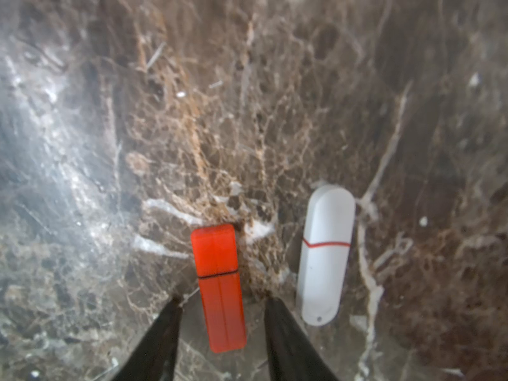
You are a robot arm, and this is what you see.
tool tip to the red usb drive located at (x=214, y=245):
33 millimetres
